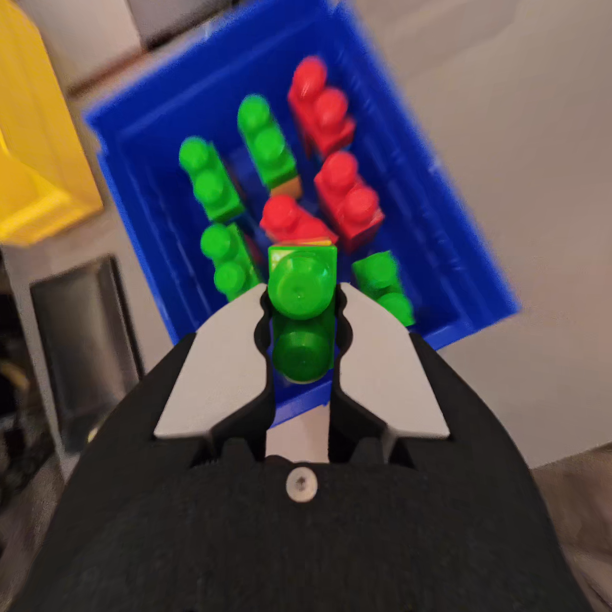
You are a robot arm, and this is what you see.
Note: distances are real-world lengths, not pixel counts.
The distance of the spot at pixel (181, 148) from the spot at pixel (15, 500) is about 1729 millimeters.
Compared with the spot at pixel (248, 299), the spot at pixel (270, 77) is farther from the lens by 123 millimeters.
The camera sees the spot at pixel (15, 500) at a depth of 1096 millimeters.
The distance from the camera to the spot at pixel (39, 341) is 314 millimeters.
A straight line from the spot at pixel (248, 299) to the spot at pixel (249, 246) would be 148 millimeters long.
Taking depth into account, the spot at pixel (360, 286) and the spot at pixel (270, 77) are 209 millimeters apart.
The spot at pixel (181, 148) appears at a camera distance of 215 millimeters.
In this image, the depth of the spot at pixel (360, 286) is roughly 209 millimeters.
